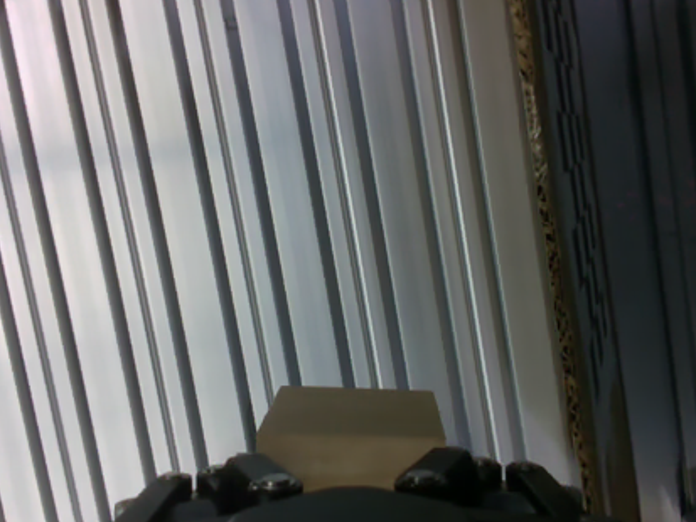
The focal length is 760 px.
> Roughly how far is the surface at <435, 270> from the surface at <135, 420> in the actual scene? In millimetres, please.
252 millimetres
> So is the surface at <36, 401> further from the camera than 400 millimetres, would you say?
yes
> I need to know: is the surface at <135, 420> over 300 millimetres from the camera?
yes
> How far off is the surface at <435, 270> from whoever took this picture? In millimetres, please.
563 millimetres
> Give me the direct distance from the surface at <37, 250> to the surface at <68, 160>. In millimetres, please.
69 millimetres
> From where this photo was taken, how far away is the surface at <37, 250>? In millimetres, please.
562 millimetres
